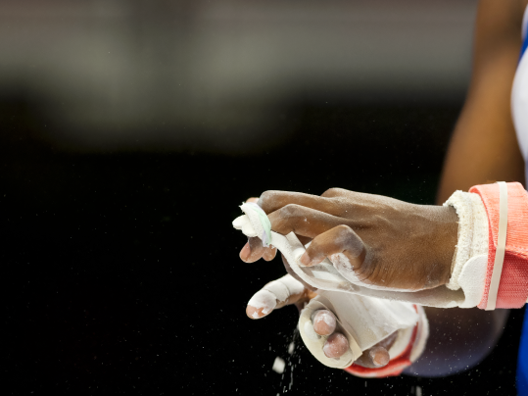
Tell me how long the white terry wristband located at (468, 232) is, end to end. ~3.1 in
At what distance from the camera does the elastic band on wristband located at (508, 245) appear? ~18.5 in
